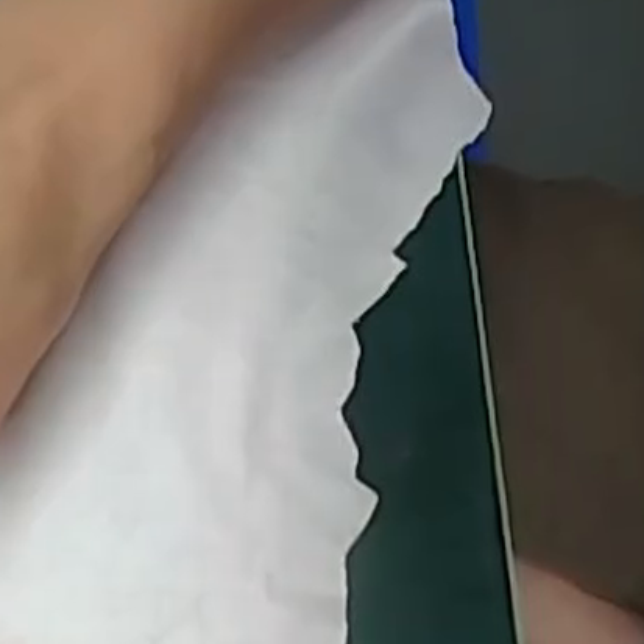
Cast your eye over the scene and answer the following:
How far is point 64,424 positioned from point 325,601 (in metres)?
0.067

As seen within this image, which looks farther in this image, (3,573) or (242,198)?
(242,198)

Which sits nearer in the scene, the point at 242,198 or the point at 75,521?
the point at 75,521

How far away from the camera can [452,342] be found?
10.00 inches

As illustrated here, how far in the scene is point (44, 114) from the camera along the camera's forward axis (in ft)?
0.667

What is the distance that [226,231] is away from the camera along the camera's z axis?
0.837ft

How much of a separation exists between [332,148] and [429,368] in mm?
56

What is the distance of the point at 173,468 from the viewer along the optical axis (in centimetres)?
23.8

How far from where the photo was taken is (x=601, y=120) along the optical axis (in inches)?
19.49

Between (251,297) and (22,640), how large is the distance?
8.9 cm

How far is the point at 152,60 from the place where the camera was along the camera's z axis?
21.2 cm

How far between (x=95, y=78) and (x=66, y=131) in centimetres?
1.2

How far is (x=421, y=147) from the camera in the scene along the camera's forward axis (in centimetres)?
26.6

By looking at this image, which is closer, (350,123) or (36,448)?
(36,448)

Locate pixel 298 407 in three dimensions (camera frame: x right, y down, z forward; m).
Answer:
(-0.005, 0.019, 0.244)

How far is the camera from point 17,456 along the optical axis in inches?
9.31

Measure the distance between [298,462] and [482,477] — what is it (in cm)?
3.9

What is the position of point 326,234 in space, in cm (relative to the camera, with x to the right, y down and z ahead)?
(0.1, -2.0, 25.7)

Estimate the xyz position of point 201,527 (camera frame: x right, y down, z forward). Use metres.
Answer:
(-0.025, 0.043, 0.235)

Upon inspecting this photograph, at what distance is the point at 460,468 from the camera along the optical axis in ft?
0.810

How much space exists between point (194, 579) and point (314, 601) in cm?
2.5
